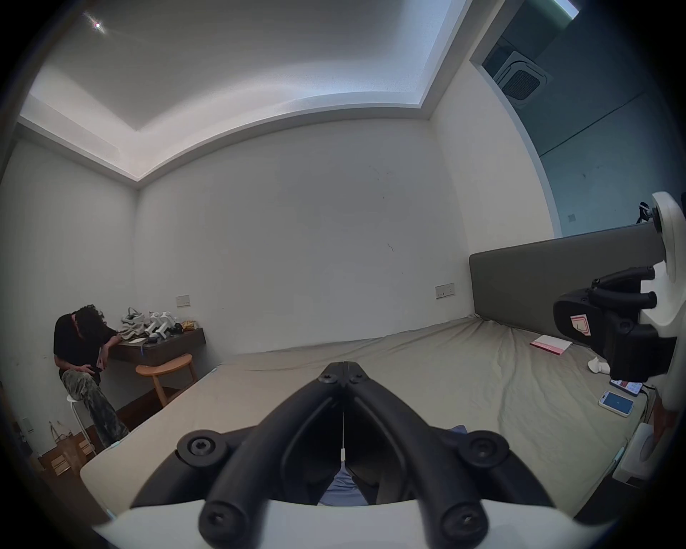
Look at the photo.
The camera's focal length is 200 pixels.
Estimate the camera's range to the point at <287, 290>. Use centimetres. Roughly 145.2 centimetres.
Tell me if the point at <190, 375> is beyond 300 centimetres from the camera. No.
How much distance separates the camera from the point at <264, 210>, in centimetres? Roughly 145.6 centimetres.
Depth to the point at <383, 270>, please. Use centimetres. Roughly 146.9 centimetres.
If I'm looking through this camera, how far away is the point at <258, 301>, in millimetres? Roughly 1446 millimetres.
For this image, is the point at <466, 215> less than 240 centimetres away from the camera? Yes.
